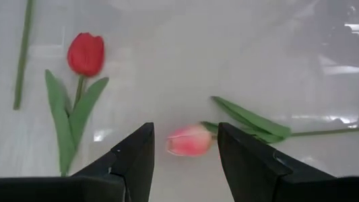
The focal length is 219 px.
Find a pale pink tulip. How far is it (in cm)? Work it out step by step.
Position in the image: (189, 140)
Edge pixels: (167, 140), (212, 140)
Apparent span = 212 - 167 = 45 px
Actual span ≈ 4.6 cm
Depth = focal length * actual span / apparent span = 219 * 4.6 / 45 = 22.4 cm
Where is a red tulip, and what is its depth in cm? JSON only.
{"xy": [87, 54], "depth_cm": 22.3}
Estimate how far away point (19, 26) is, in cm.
23.5
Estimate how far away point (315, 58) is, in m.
0.289
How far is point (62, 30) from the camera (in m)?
0.242
